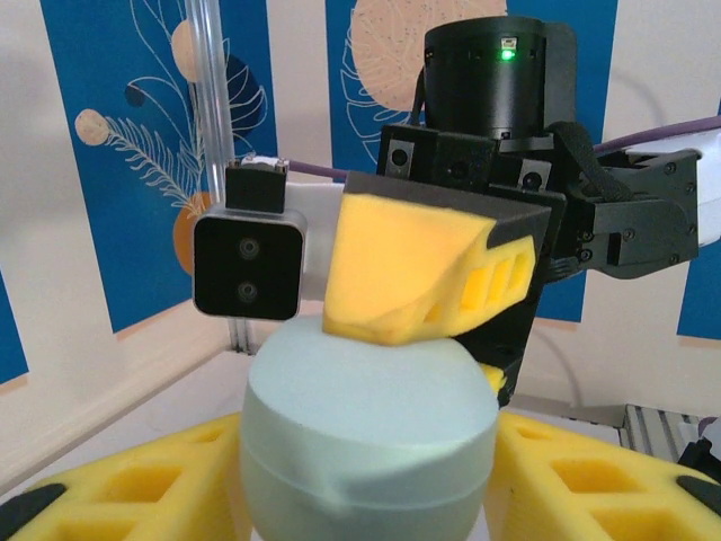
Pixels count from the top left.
* **front-most of the case @ (373,417), pixel (176,386):** The case @ (373,417)
* **Distance (pixel (132,145), the case @ (373,417)):** 75 cm
* **depth to pixel (1,131):** 53 cm
* **deeper object, pixel (473,220) vs pixel (132,145):** Pixel (132,145)
* **viewer distance to pixel (348,33):** 70 cm
* **range to pixel (286,521):** 7 cm
* **depth to pixel (552,495):** 6 cm
* **distance pixel (176,386) to pixel (286,521):** 79 cm
